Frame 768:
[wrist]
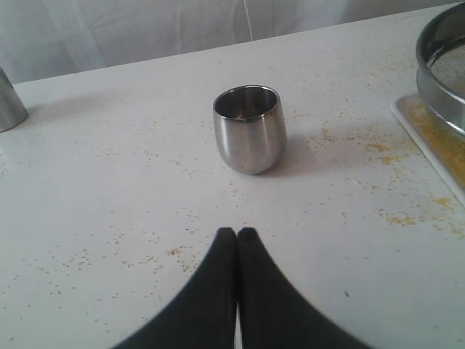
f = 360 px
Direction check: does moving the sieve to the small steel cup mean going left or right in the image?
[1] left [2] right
1
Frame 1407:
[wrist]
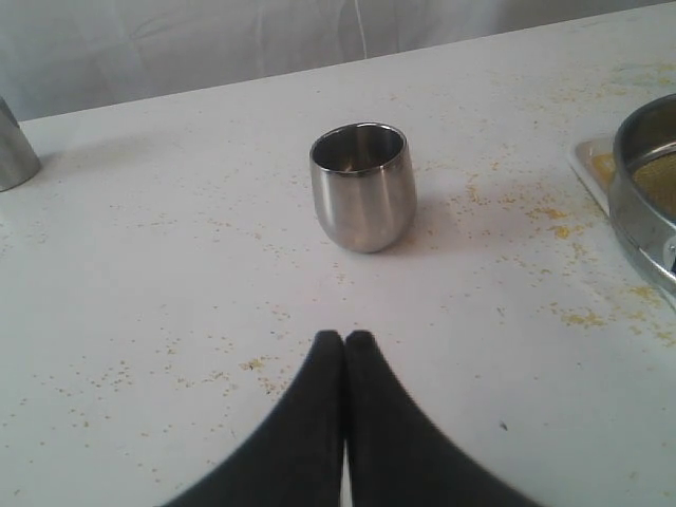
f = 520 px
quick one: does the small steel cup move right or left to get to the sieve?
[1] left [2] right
2
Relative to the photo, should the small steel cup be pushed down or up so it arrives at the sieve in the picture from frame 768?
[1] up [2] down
1
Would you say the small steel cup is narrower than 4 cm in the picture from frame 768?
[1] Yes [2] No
2
